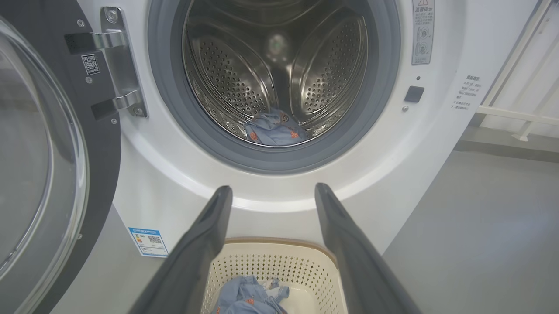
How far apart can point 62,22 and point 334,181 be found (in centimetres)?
41.1

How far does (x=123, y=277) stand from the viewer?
480mm

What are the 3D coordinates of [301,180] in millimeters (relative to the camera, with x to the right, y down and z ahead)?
(47, 51, 392)

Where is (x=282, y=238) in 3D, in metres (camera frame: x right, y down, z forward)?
(0.013, 0.183, 0.454)

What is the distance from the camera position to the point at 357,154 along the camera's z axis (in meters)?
0.360

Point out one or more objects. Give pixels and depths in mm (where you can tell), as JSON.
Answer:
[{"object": "steel drum", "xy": [231, 79]}, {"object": "metal hinge", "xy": [118, 66], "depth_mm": 262}]

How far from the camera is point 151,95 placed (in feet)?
1.003

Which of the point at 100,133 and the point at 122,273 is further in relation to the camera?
the point at 122,273

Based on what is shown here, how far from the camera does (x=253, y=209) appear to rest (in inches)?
16.07

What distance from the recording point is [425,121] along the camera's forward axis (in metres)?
0.315

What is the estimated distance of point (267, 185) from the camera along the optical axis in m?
0.398

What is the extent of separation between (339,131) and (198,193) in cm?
26.9

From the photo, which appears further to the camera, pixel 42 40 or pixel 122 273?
pixel 122 273

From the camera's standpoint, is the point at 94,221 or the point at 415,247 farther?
the point at 415,247

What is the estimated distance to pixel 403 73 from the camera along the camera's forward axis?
28.7 cm

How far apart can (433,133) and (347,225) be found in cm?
32.7

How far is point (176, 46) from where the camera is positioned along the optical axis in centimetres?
29.1

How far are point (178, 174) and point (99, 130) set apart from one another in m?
0.148
